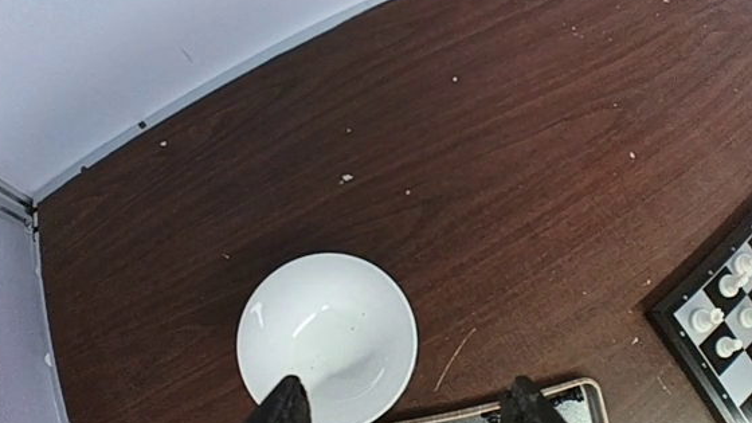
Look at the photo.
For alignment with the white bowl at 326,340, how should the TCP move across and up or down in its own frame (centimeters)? left by 5.7 centimeters, then down by 16.1 centimeters
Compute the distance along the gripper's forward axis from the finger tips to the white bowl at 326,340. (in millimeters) 170 millimeters
